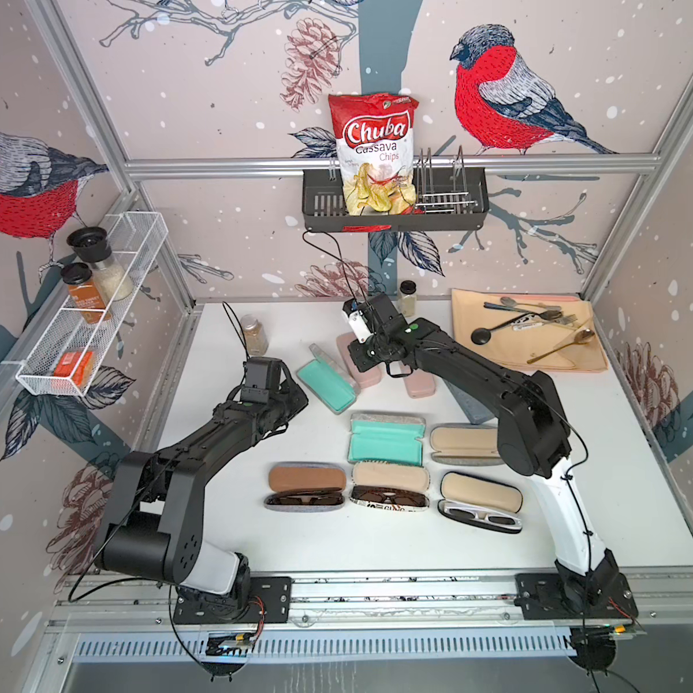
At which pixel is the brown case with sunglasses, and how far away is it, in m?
(298, 485), 0.873 m
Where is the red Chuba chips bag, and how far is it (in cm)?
(375, 133), 83.2 cm
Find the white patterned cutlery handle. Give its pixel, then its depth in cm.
(528, 321), 115.7 cm
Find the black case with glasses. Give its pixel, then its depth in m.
(473, 500), 0.847 m
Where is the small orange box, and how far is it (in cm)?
(78, 366), 65.2 cm
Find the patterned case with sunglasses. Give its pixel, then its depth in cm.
(390, 485), 86.5 cm
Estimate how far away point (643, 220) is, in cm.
103.5
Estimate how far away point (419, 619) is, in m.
0.73
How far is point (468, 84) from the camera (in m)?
0.86
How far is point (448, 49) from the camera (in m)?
0.81
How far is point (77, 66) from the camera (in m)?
0.78
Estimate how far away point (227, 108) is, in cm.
88.5
